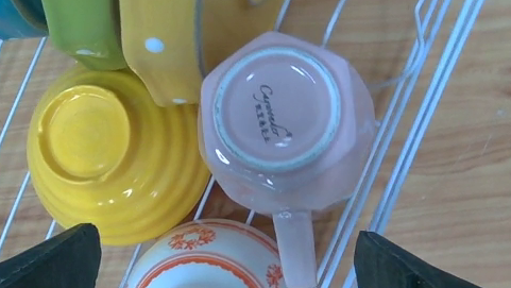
I need the pinkish cup at the yellow bowl near x=120, y=173. Do I move it left or right in the picture?
Answer: left
Looking at the pinkish cup, would the yellow bowl near x=120, y=173 have to come closer to the camera or go farther from it to end up there?
Answer: closer
vertically in the picture, does the yellow bowl near x=120, y=173 go down or up to reach the pinkish cup?
Answer: up
